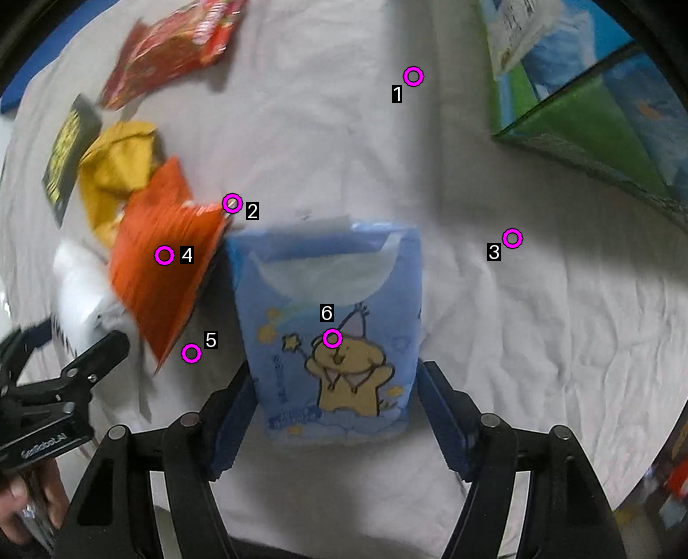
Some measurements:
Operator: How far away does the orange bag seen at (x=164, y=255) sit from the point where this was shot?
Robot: 9.9 cm
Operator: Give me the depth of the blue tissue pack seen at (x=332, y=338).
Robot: 8.8 cm
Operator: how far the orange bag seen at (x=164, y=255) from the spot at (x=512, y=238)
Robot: 15.1 cm
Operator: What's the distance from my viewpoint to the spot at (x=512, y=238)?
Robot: 10.1 cm
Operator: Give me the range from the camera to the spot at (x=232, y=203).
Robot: 10.9 cm
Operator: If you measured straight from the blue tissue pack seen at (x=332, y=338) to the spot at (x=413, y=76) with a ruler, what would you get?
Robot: 11.5 cm
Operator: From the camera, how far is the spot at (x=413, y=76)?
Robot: 9.3 cm
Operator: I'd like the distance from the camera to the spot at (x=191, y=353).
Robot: 12.6 cm
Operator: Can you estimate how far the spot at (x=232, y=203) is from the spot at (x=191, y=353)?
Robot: 8.2 cm
